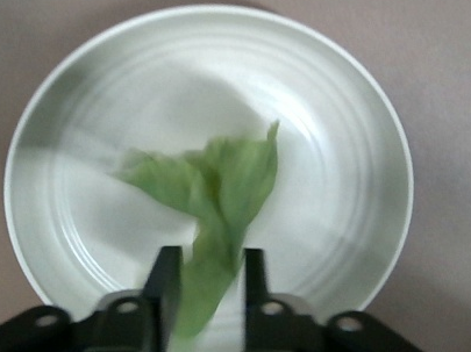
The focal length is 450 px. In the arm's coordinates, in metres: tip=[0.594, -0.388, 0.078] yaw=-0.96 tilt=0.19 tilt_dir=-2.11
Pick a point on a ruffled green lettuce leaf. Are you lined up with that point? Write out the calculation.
Ruffled green lettuce leaf: pixel (212, 194)
Spot straight below the gripper: (209, 240)
Offset right in the picture ≈ 0.001 m
Offset up in the picture ≈ 0.017 m
Picture right, in the arm's axes = (cos(yaw), sin(yaw)) = (cos(-0.96), sin(-0.96)) = (0.574, -0.819)
Picture up, in the arm's axes = (-sin(yaw), cos(yaw)) = (0.819, 0.574)
Move = offset right × picture right + offset up × picture up = 0.001 × (0.574, -0.819) + 0.017 × (0.819, 0.574) = (0.014, 0.009) m
New position = tip + move = (0.594, -0.388) + (0.014, 0.009) = (0.608, -0.379) m
Distance to move = √(0.014² + 0.009²) = 0.017 m
Lined up (within 0.02 m)? 0.017 < 0.02, so yes
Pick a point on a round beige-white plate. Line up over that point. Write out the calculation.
Round beige-white plate: pixel (352, 126)
Spot straight below the gripper: (209, 240)
Offset right in the picture ≈ 0.072 m
Offset up in the picture ≈ 0.041 m
Picture right, in the arm's axes = (cos(yaw), sin(yaw)) = (cos(-0.96), sin(-0.96)) = (0.574, -0.819)
Picture up, in the arm's axes = (-sin(yaw), cos(yaw)) = (0.819, 0.574)
Move = offset right × picture right + offset up × picture up = 0.072 × (0.574, -0.819) + 0.041 × (0.819, 0.574) = (0.075, -0.035) m
New position = tip + move = (0.594, -0.388) + (0.075, -0.035) = (0.669, -0.423) m
Distance to move = √(0.075² + (-0.035)²) = 0.083 m
Lined up before the move (within 0.02 m)? 0.083 ≥ 0.02, so no
